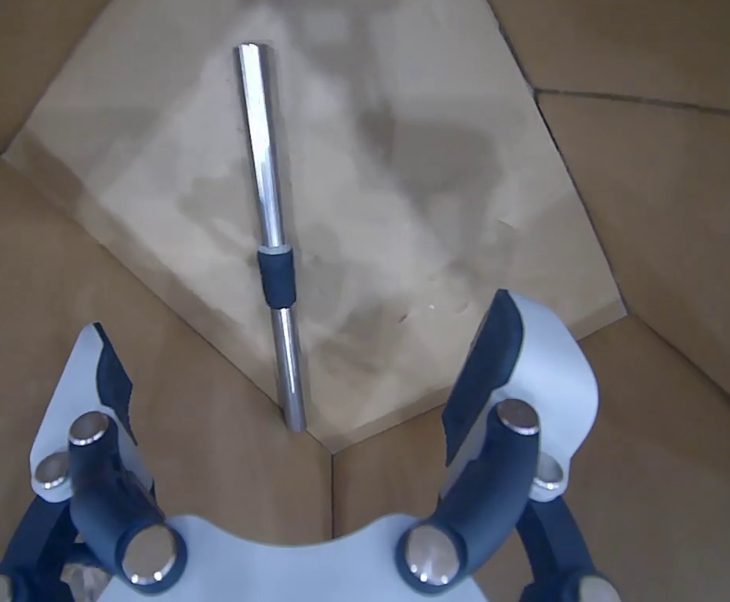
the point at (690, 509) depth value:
6.8 in.
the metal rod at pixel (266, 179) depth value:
6.9 in.
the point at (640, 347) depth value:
9.0 in.
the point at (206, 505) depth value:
7.1 in.
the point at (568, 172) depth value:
7.8 in.
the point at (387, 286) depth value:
8.9 in.
